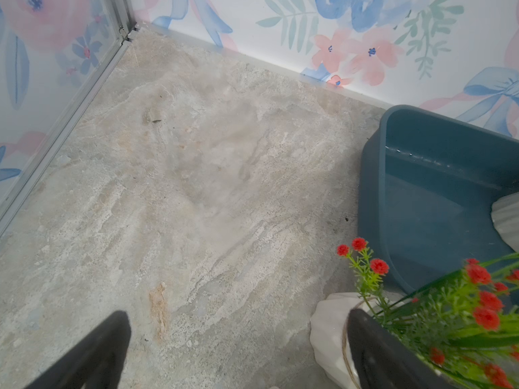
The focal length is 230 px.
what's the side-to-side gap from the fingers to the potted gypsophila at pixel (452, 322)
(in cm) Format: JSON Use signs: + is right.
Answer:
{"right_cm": 12.5}
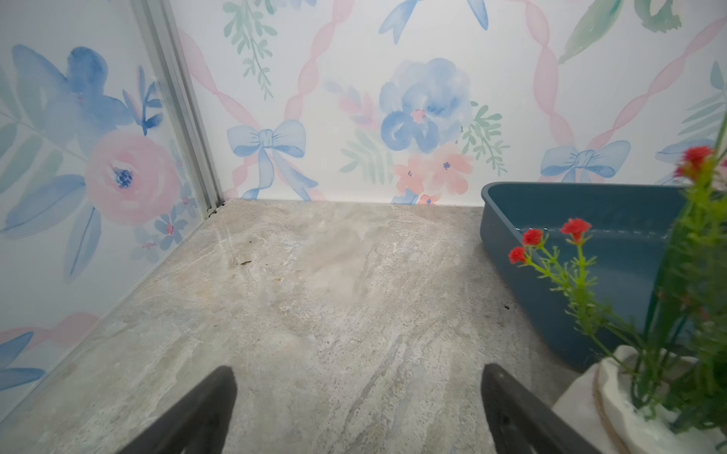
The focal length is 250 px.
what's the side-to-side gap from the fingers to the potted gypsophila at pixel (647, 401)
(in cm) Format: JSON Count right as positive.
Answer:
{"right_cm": 15.0}
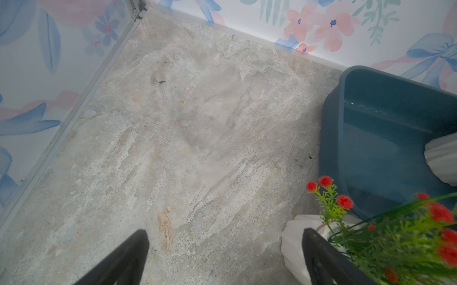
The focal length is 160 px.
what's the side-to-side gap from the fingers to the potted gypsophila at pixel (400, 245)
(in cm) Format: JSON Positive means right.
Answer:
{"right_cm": 12.2}
